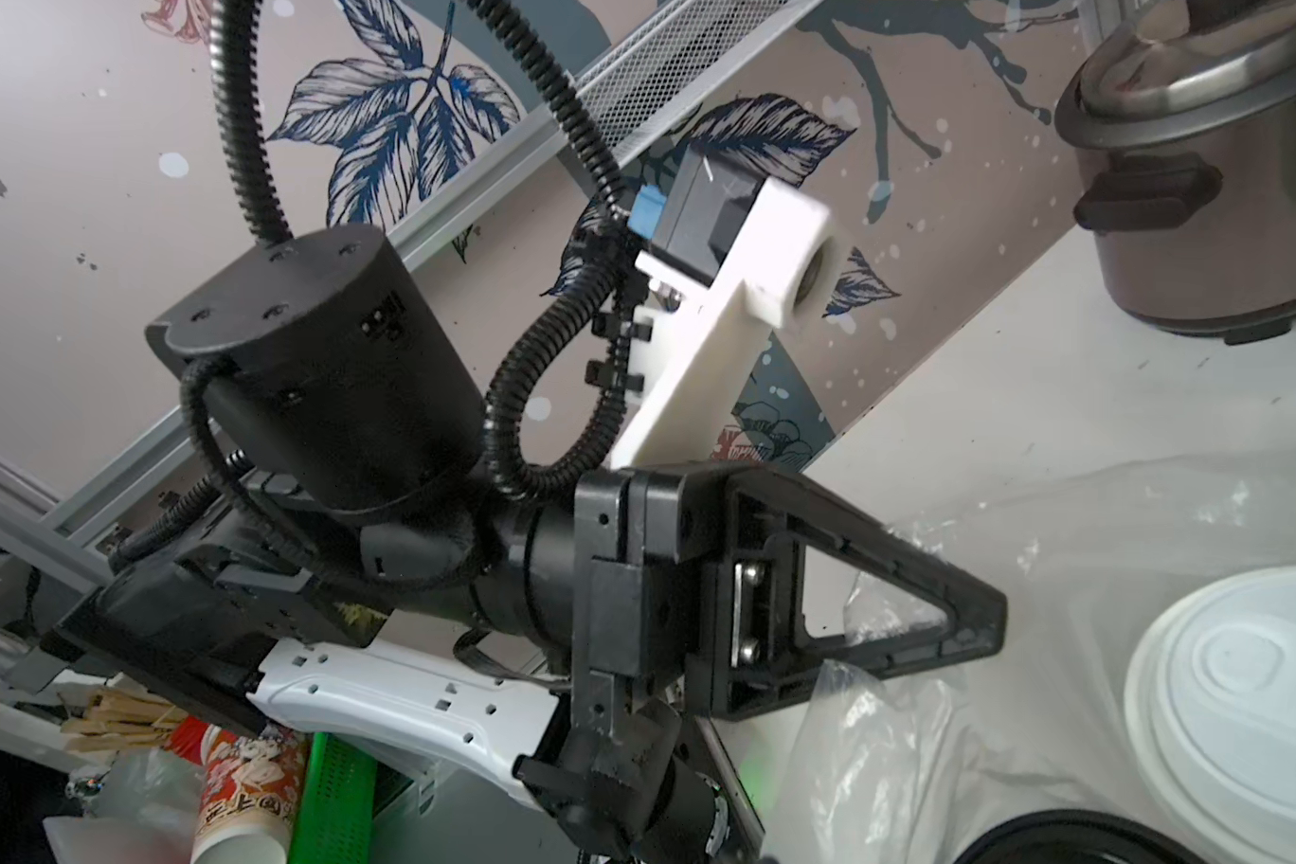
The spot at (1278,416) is 0 mm above the table.
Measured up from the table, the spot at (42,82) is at 544 mm.
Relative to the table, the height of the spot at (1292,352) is 0 mm.
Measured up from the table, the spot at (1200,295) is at 56 mm.
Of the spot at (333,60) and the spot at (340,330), the spot at (340,330) is lower.
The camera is 374 mm above the table.
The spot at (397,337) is 355 mm above the table.
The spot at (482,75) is 408 mm above the table.
